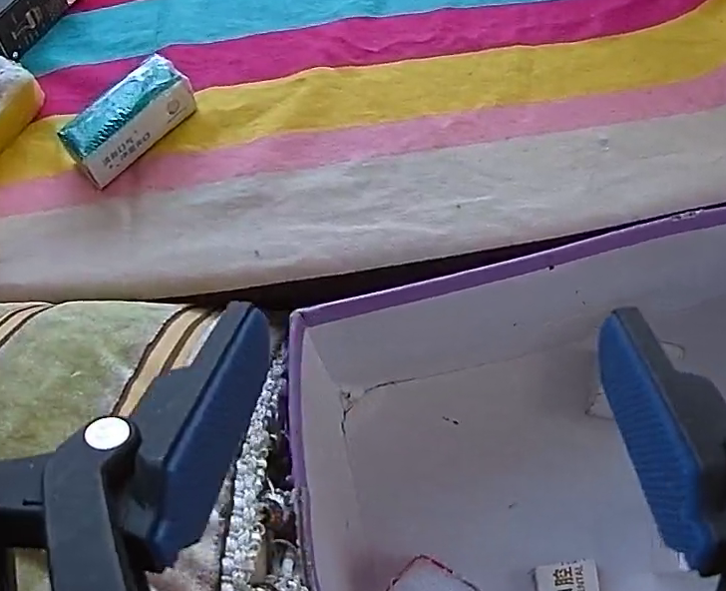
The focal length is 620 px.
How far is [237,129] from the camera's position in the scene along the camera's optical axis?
30.3 centimetres

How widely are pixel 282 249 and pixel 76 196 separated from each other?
118 mm

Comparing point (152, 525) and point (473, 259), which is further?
point (473, 259)

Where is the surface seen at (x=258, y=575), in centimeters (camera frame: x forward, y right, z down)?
(17.6, -3.4, 8.8)

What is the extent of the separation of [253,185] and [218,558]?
0.571ft

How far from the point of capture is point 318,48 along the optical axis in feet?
1.069

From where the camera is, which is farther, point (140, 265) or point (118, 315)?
point (140, 265)

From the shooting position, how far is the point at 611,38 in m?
0.314

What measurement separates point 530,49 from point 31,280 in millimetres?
292

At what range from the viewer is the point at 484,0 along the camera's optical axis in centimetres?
34.0

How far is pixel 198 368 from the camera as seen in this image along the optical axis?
102 mm

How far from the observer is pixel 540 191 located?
27.1 centimetres

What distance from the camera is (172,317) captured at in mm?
246

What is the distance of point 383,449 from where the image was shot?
32.8 centimetres

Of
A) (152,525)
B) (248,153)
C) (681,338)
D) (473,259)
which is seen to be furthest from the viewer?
(681,338)

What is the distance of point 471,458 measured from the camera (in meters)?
0.321

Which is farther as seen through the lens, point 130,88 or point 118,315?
point 130,88

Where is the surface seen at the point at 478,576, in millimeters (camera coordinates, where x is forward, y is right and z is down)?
(290, 53, 148)

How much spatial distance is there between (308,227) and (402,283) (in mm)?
48

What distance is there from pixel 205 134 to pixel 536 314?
190 mm

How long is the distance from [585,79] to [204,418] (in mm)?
287

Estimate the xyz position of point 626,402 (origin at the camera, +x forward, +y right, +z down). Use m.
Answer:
(0.100, 0.045, 0.021)

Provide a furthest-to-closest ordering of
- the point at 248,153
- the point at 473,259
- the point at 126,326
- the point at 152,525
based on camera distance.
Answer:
1. the point at 248,153
2. the point at 473,259
3. the point at 126,326
4. the point at 152,525
